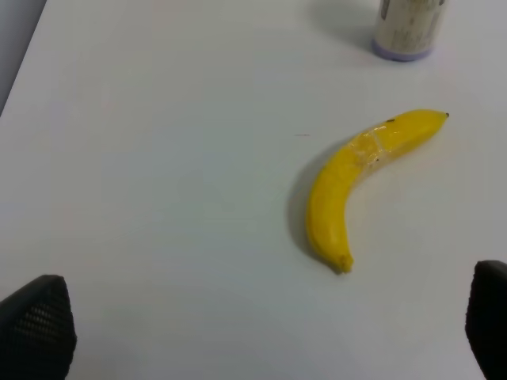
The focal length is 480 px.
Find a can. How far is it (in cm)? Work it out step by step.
Position in the image: (408, 30)
Edge pixels: (376, 21), (436, 33)
Apparent size = sqrt((436 - 376)**2 + (33 - 21)**2) = 61 px
Actual size ~ 5.7 cm
Distance = focal length * actual size / apparent size = 480 * 5.7 / 61 = 44.9 cm
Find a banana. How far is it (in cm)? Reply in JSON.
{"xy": [357, 176], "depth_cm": 39.8}
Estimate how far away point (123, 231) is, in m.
0.40
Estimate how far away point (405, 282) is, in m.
0.37
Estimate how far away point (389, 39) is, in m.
0.47
